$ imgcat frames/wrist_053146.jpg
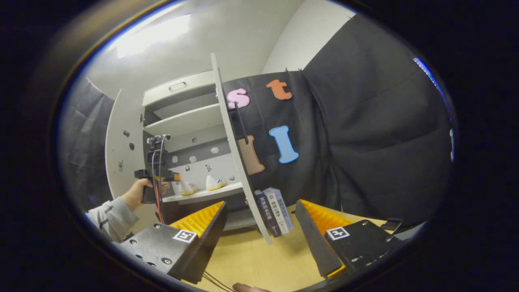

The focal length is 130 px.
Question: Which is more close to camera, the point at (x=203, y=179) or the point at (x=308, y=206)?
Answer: point at (x=308, y=206)

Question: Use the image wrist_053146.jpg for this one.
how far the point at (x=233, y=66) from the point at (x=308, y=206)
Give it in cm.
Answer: 256.4

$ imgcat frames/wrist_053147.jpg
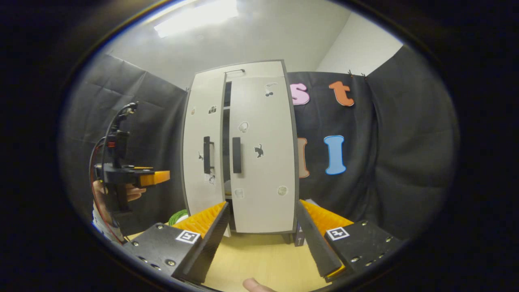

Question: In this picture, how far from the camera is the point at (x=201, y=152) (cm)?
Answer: 52.1

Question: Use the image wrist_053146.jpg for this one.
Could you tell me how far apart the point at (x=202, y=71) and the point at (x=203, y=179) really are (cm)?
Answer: 78.4

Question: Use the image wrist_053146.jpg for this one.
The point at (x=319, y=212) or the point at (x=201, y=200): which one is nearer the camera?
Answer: point at (x=319, y=212)

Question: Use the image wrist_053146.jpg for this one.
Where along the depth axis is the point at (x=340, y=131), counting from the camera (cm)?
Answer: 83.3

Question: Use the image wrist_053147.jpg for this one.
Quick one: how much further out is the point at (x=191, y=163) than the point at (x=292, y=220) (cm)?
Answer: 8.2

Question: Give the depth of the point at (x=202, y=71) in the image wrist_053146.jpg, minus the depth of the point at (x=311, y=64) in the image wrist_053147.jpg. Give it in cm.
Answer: -118.5

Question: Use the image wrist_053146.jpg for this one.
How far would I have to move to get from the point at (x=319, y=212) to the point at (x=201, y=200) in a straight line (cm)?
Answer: 79.6

